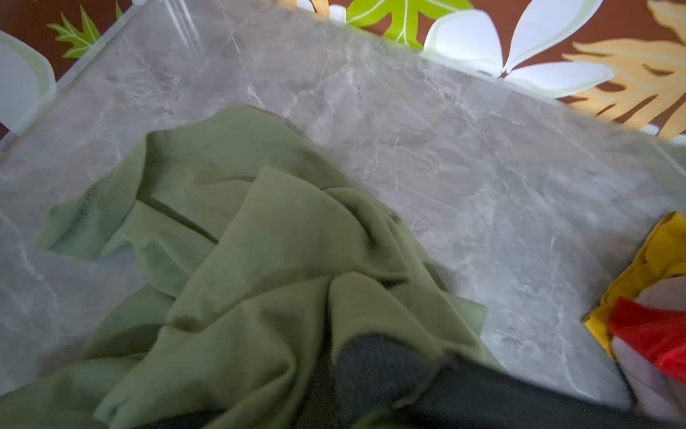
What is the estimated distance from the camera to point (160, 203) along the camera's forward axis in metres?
0.170

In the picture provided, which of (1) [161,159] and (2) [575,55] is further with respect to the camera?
(2) [575,55]

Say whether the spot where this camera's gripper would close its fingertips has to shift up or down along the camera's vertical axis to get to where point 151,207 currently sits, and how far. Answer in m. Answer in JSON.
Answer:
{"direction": "up", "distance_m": 0.054}

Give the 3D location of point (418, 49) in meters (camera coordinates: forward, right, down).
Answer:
(0.330, 0.106, -0.210)

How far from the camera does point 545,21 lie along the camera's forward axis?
0.269m

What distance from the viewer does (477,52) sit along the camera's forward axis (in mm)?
314

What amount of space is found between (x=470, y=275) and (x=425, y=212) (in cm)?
6.4

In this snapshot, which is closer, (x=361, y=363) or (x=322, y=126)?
(x=361, y=363)

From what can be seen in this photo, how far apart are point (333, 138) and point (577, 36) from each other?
0.302m

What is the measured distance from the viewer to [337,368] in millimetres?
80

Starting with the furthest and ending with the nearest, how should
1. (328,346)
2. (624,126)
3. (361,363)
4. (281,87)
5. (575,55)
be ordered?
(624,126) > (575,55) > (281,87) > (328,346) > (361,363)

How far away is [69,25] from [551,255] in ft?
1.775

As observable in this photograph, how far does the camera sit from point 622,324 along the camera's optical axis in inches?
7.69

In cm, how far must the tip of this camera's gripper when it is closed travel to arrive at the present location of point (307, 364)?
2.3

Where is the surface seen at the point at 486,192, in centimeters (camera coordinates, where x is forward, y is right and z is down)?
(24.1, 14.5, -1.8)

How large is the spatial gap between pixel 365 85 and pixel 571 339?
0.964 feet

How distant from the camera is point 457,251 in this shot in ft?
0.707

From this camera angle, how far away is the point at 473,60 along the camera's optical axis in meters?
0.324

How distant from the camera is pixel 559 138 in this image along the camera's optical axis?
0.930 feet

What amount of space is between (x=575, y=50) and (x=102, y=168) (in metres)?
0.501

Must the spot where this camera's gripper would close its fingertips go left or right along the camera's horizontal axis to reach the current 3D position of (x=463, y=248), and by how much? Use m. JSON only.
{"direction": "right", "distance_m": 0.111}

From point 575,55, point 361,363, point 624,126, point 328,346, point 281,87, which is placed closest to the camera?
point 361,363

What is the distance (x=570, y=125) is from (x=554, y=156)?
0.198 ft

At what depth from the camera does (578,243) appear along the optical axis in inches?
9.33

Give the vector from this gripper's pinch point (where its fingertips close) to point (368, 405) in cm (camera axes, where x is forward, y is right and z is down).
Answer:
(-3.3, 0.7, -0.5)

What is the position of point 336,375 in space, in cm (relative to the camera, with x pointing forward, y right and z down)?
(7.8, -0.2, 4.9)
